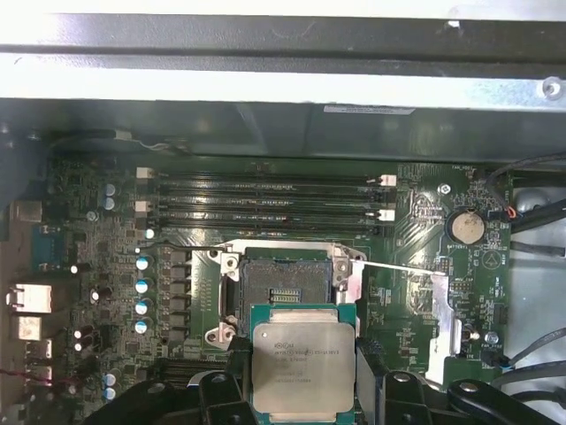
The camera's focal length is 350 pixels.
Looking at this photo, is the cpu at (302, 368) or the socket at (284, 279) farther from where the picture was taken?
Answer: socket
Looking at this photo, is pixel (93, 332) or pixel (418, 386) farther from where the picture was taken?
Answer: pixel (93, 332)
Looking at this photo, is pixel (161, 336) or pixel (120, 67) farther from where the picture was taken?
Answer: pixel (161, 336)
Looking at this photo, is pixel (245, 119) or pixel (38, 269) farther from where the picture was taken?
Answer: pixel (38, 269)
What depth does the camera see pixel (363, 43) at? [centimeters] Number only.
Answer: 7.4
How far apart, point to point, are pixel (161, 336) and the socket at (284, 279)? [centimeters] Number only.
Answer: 9.2
